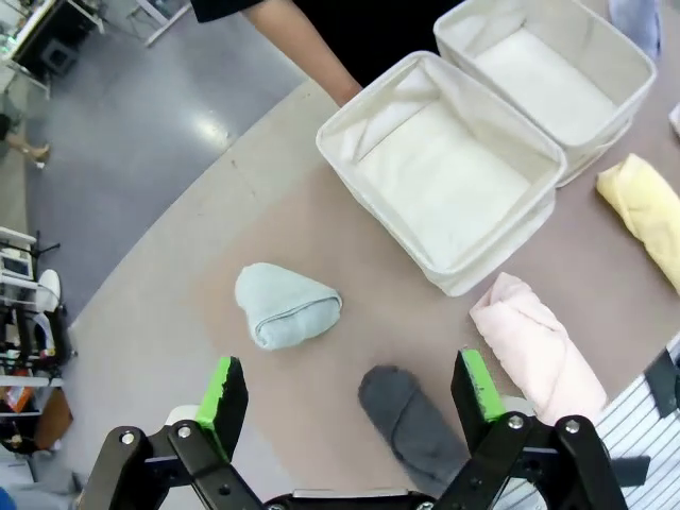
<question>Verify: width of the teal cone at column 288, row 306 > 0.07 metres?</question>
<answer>yep</answer>
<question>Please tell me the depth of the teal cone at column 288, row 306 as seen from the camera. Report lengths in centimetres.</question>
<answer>50.2 centimetres or so.</answer>
